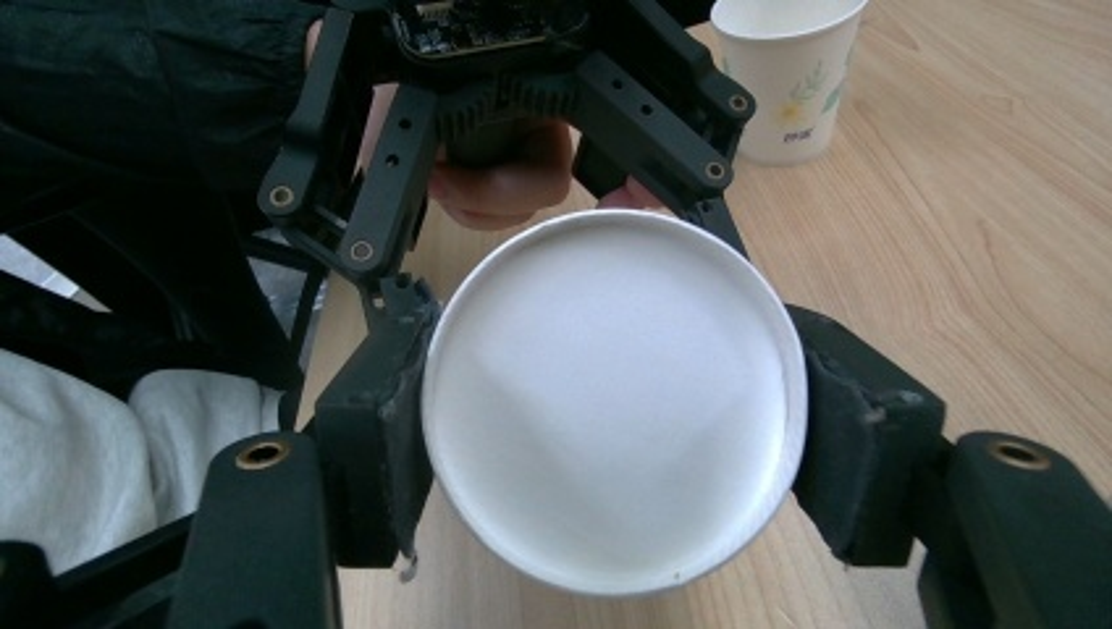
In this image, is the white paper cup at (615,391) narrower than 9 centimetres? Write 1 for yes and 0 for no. 1
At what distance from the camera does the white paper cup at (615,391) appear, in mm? It's about 82 millimetres away.
